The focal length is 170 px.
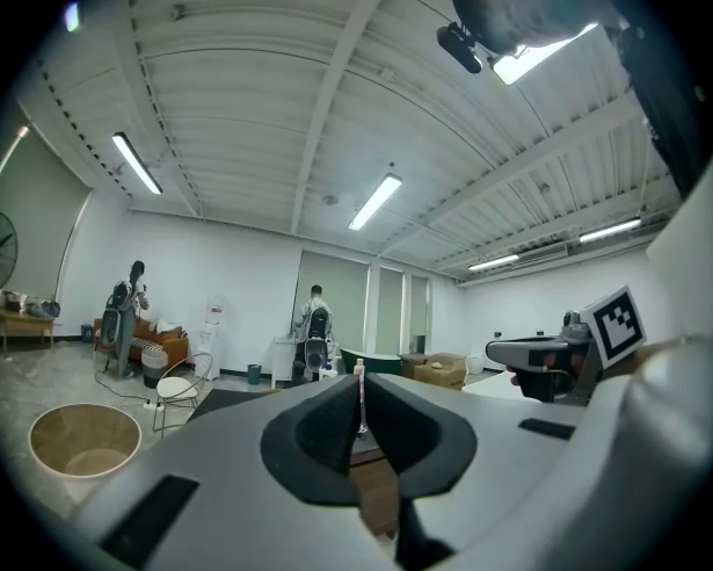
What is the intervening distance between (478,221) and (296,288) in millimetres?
3390

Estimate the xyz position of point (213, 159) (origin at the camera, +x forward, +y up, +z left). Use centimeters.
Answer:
(153.3, 157.7, 179.4)

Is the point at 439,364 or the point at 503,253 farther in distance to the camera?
the point at 503,253

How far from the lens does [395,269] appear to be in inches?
163.74

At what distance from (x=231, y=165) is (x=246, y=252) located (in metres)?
1.57

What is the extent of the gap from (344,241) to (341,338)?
195.2cm

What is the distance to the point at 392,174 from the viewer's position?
1525 mm

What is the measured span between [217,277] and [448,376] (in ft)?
13.75

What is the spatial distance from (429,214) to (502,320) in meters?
3.53

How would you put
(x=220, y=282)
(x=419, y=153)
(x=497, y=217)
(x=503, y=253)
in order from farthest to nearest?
(x=503, y=253), (x=220, y=282), (x=497, y=217), (x=419, y=153)

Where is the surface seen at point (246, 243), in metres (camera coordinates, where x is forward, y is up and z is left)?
(2.894, 0.785, 2.052)

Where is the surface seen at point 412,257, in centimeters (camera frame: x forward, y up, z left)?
(404.1, 67.9, -133.1)

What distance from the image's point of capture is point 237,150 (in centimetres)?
146.5

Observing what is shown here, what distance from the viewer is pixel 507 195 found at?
173.2cm

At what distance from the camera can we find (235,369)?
2.46 m

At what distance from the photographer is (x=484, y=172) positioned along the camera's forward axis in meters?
1.51

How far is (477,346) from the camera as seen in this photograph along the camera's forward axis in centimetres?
410.3

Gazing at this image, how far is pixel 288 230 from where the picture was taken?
120.55 inches

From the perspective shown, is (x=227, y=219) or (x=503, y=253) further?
(x=503, y=253)

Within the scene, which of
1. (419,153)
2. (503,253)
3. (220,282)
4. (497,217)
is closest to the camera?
(419,153)

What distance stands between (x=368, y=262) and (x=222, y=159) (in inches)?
127.06

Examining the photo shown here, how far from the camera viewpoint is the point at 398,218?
8.917ft

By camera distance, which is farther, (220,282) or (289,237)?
(289,237)
